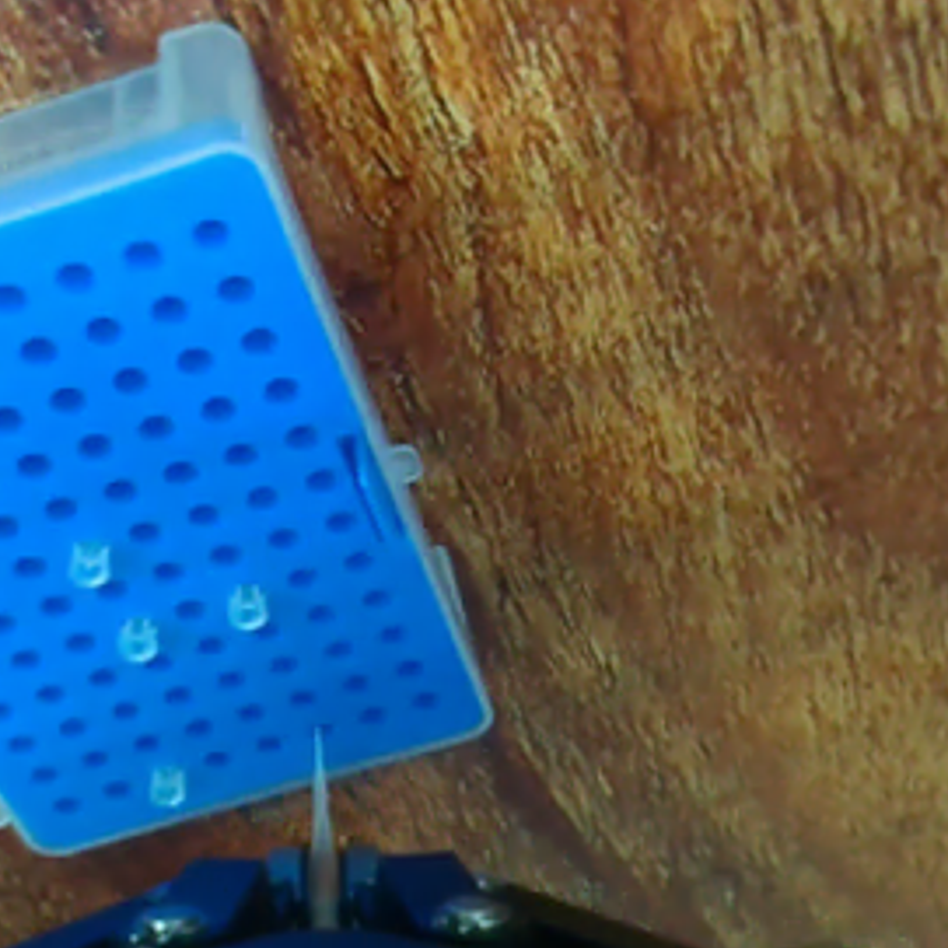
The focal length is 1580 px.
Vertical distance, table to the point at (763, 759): 0 mm
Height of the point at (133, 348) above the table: 33 mm
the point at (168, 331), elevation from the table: 34 mm
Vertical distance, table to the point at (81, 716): 34 mm
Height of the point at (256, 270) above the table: 34 mm
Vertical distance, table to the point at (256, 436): 33 mm
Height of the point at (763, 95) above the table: 0 mm
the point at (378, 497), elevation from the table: 35 mm
